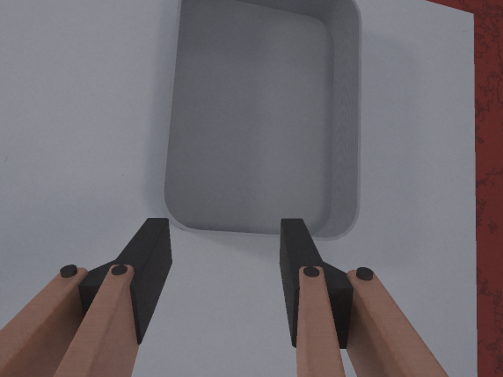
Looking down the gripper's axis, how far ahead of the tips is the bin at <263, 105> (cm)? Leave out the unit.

31.9

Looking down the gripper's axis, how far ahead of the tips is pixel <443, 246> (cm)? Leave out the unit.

30.1

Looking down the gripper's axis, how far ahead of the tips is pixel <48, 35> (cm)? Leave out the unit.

29.1

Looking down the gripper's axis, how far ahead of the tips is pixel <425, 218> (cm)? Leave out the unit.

31.2

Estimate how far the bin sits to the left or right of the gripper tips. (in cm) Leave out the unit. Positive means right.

2.8

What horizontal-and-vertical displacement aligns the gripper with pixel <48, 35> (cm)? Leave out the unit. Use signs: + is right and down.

-21.8, -9.5

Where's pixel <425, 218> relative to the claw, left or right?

right

